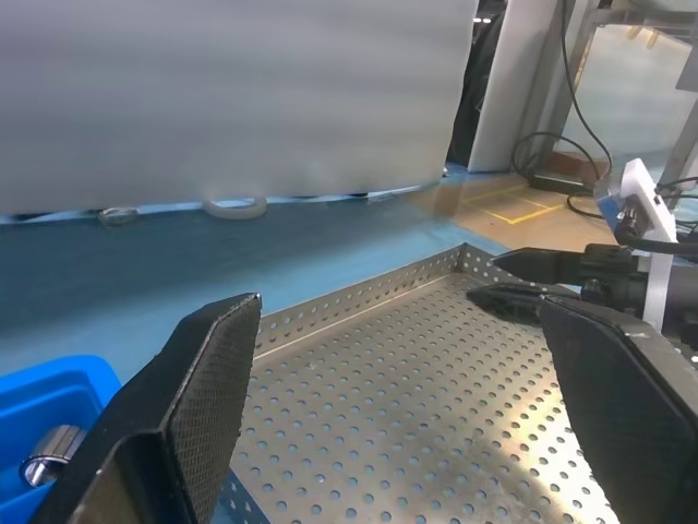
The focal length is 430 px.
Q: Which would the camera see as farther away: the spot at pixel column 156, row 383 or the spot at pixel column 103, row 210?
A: the spot at pixel column 103, row 210
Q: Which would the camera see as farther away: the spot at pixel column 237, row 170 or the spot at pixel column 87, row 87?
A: the spot at pixel column 237, row 170
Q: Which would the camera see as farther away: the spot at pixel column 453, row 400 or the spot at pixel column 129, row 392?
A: the spot at pixel column 453, row 400
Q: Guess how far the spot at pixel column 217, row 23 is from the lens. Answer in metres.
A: 0.527 metres
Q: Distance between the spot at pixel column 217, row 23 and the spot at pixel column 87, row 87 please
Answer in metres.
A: 0.172 metres
